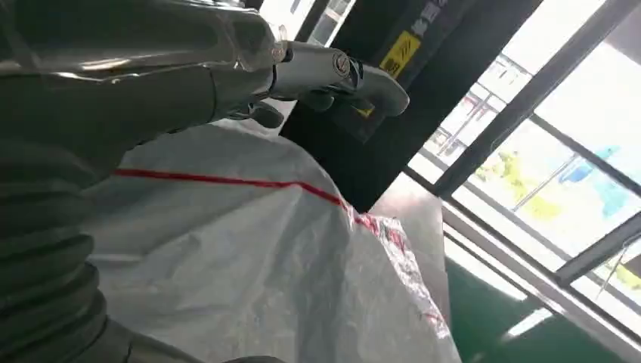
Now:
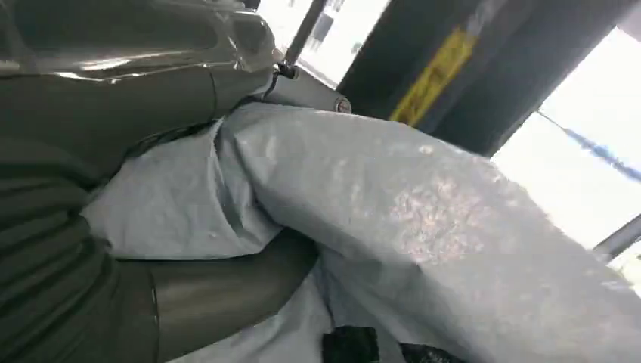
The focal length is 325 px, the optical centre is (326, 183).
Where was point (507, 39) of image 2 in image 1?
[447, 36]
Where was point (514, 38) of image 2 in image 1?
[452, 36]
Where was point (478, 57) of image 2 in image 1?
[425, 49]
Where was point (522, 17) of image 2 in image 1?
[458, 18]
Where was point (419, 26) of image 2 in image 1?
[380, 23]
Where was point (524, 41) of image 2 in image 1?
[460, 38]
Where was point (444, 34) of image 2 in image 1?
[399, 30]
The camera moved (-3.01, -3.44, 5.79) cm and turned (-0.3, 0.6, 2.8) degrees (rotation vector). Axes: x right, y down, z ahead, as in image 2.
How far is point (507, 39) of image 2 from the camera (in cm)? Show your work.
In image 1: (447, 36)
Lens distortion: small
Without the rotation = (447, 36) rotated by (0.3, -0.6, -2.8) degrees = (436, 29)
Disparity in x = 436 − 507 = -71 px
Pixels from centre = 436 − 326 = 110 px
Depth = (focal length × move right − pixels from centre × move ahead) ÷ disparity = (325 × (-3.01) − 110 × 5.79) ÷ (-71) = (-978.25 − 636.9) ÷ (-71) = -1615.15 ÷ (-71) = 22.7 cm
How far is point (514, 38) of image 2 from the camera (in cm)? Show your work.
In image 1: (452, 36)
Lens distortion: small
Without the rotation = (452, 36) rotated by (0.3, -0.6, -2.8) degrees = (441, 29)
Disparity in x = 441 − 514 = -73 px
Pixels from centre = 441 − 326 = 115 px
Depth = (focal length × move right − pixels from centre × move ahead) ÷ disparity = (325 × (-3.01) − 115 × 5.79) ÷ (-73) = (-978.25 − 665.85) ÷ (-73) = -1644.1 ÷ (-73) = 22.5 cm
